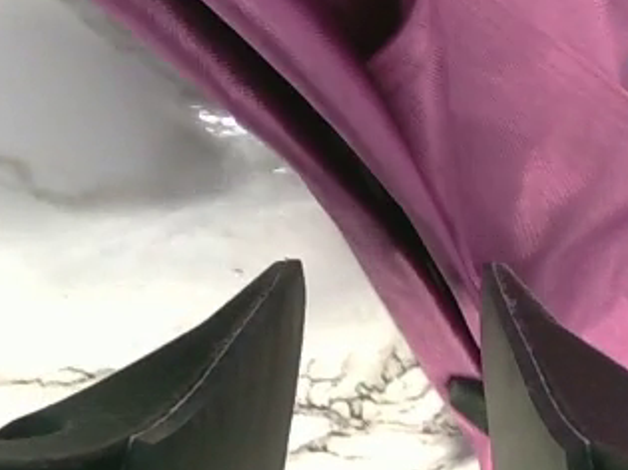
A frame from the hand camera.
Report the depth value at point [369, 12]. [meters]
It's about 0.153 m away.
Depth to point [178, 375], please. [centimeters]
About 9.4 cm.
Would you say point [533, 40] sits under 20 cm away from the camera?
yes
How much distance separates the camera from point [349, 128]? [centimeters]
I'd estimate 15.0 cm.
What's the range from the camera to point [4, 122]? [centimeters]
I'd estimate 13.9 cm.
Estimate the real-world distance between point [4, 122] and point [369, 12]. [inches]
Straight line: 2.7 in.
